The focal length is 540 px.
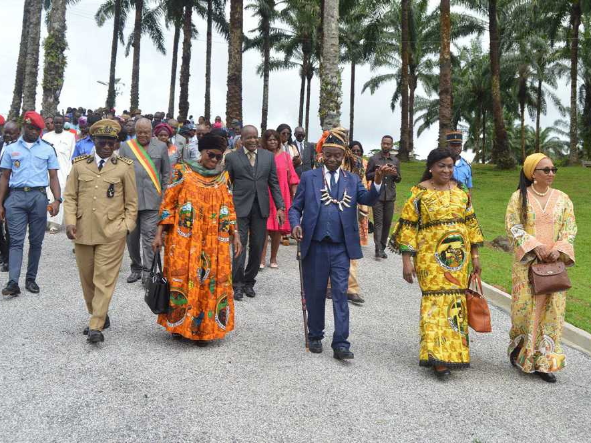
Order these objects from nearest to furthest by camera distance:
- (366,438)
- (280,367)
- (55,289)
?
1. (366,438)
2. (280,367)
3. (55,289)

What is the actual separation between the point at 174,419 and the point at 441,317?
2559 mm

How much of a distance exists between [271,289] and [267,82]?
33254 millimetres

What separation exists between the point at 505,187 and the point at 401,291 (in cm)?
1481

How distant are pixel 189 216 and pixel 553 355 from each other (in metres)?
3.78

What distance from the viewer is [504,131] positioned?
26.5 meters

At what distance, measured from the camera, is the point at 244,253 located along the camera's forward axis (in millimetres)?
7546

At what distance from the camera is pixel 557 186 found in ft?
70.8

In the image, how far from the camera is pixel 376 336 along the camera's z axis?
6.15 metres

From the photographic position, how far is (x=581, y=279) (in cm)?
920

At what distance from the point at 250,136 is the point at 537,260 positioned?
4.01m

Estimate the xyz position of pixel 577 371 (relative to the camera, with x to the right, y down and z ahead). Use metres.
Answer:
(2.85, 1.52, 5.38)

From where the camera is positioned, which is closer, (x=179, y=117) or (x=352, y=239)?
(x=352, y=239)

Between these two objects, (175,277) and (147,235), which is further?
(147,235)

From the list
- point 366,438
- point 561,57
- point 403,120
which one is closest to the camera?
point 366,438

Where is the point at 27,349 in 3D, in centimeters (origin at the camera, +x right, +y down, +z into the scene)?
(-256, 123, 516)

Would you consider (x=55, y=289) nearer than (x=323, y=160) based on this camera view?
No

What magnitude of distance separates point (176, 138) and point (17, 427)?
9681 mm

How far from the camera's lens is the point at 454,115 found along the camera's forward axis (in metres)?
51.8

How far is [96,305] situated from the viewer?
5357 millimetres

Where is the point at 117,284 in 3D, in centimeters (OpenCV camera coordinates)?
(-260, 92, 789)

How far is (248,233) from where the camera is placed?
7.75m

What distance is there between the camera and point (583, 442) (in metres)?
3.88
